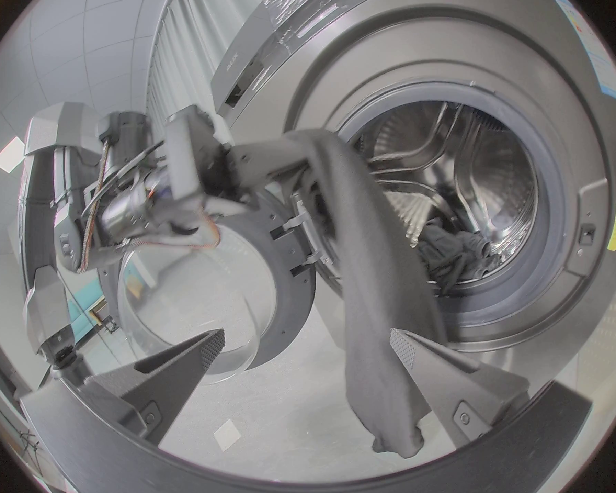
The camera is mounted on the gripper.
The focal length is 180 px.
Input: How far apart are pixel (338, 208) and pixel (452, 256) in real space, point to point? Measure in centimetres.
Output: 28.9 cm
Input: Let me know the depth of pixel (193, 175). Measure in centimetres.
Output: 7.2 cm
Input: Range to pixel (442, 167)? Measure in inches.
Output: 13.1 in
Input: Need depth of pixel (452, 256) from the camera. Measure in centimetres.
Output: 26.7 cm
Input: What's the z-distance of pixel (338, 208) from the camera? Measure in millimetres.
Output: 112 mm
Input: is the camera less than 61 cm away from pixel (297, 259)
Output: yes
